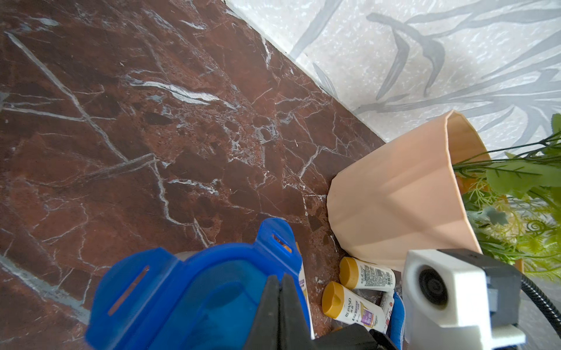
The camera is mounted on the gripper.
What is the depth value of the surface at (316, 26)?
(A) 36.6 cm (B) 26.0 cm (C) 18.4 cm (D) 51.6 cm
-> A
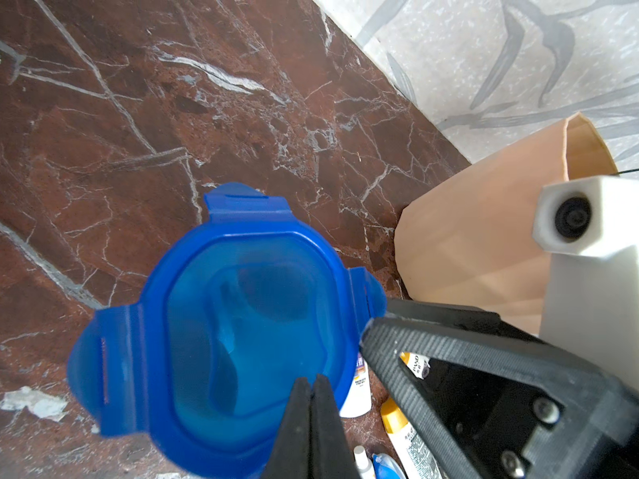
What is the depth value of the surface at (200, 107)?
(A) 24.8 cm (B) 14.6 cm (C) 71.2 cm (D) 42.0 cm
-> A
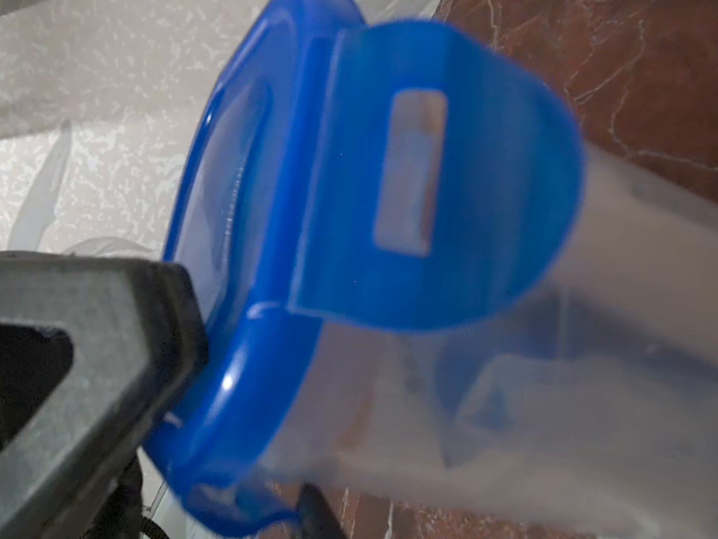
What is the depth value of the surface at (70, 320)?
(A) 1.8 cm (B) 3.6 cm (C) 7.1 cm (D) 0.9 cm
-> C
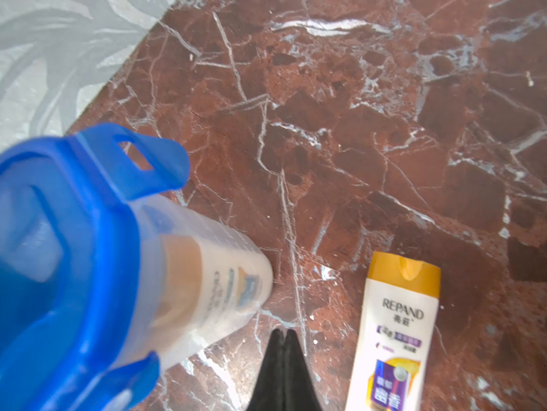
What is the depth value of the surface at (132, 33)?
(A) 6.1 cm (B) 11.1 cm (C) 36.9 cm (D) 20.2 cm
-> C
